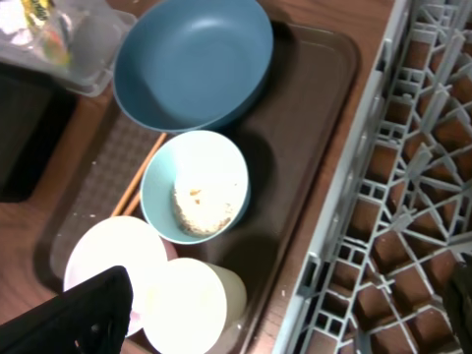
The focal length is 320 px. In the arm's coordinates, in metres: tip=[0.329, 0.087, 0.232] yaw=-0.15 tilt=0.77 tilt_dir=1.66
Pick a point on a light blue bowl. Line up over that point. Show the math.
Light blue bowl: at (200, 155)
Where the gripper would land: (336, 282)
Error right in the image ≈ -0.144 m
Error up in the image ≈ 0.134 m
Image right, in the arm's axes = (cos(yaw), sin(yaw)) = (cos(-0.15), sin(-0.15)) = (0.989, -0.149)
Image up, in the arm's axes = (-sin(yaw), cos(yaw)) = (0.149, 0.989)
Move = error right · image right + error up · image up = -0.144 · (0.989, -0.149) + 0.134 · (0.149, 0.989) = (-0.122, 0.154) m
New position = tip + move = (0.329, 0.087) + (-0.122, 0.154) = (0.207, 0.241) m
Length of the move = √((-0.122)² + 0.154²) = 0.196 m
Lined up before moving (within 0.02 m)? 0.196 ≥ 0.02, so no
